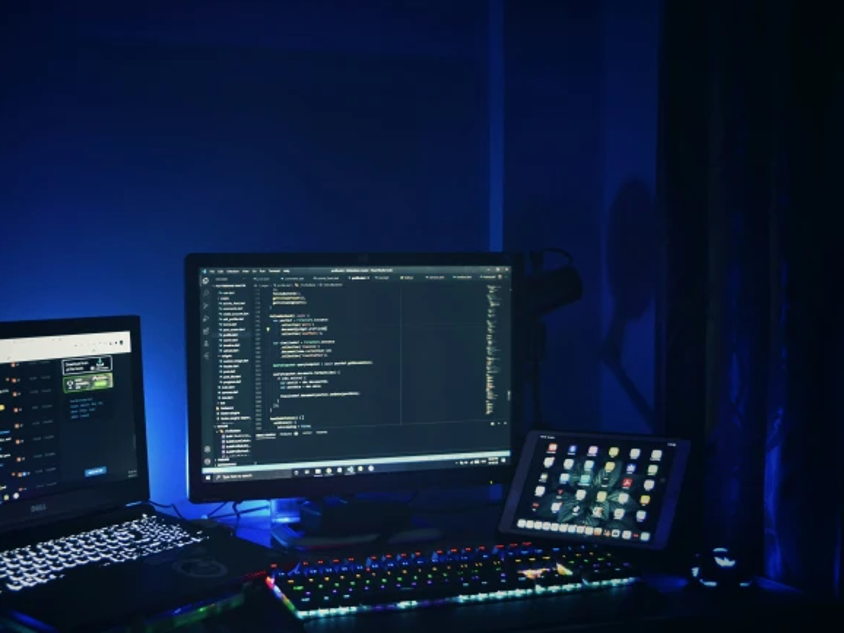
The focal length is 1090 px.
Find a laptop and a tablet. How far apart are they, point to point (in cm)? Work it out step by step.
Laptop: at (54, 477), depth ≈ 144.7 cm
Tablet: at (596, 489), depth ≈ 144.5 cm
Gap in the image plane ≈ 72.2 cm
Depth gap = 144.7 − 144.5 = 0.2 cm
Total distance = √(gap in the image plane² + depth gap²) = √(72.2² + 0.2²) = 72.2 cm
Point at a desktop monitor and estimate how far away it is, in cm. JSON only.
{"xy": [351, 373], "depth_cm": 152.1}
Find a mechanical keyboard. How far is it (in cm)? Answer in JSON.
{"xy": [443, 578], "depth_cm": 126.2}
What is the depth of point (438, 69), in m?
1.742
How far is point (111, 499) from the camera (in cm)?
150.1
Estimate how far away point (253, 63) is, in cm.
166.5
